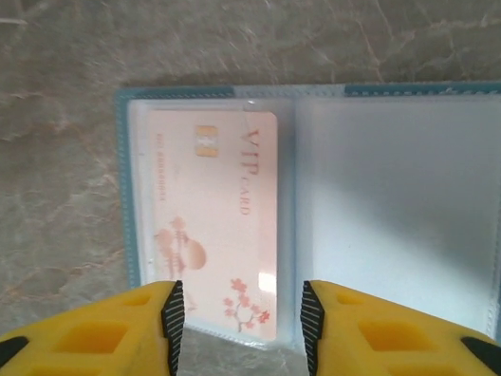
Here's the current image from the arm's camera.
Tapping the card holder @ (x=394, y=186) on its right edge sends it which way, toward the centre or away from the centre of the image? toward the centre
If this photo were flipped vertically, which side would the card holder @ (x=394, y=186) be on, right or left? right
